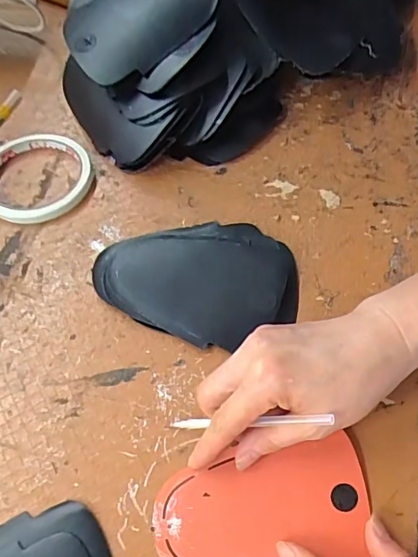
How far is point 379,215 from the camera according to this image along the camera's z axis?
39.7 cm

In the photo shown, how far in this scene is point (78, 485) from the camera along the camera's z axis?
30.6 centimetres

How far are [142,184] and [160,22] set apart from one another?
126 mm

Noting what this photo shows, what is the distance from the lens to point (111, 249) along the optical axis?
1.300 feet

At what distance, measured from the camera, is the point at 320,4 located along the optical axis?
48.0 centimetres

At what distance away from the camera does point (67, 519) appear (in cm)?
29.3

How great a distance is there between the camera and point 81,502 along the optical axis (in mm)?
299

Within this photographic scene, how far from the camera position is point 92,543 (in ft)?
0.927

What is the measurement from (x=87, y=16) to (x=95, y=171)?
12.3 centimetres

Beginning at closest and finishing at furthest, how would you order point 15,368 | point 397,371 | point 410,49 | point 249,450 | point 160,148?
point 397,371
point 249,450
point 15,368
point 160,148
point 410,49

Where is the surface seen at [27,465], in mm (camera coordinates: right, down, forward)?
(-117, 125, 317)

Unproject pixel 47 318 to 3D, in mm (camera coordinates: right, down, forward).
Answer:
(-117, 34, 377)

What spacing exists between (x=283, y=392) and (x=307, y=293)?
0.420 ft

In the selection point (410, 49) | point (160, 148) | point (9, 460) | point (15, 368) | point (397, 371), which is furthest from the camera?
point (410, 49)

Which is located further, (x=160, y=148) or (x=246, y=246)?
(x=160, y=148)

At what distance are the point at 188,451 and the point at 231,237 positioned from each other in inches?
6.83

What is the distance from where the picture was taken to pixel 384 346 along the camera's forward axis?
25.7 cm

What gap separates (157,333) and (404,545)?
0.733 ft

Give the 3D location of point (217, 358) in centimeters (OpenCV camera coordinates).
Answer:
(0.8, 6.0, 34.1)

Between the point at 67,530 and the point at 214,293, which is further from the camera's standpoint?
the point at 214,293

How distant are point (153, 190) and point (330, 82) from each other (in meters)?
0.206

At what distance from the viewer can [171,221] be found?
1.363 feet

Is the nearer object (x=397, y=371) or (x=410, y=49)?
(x=397, y=371)
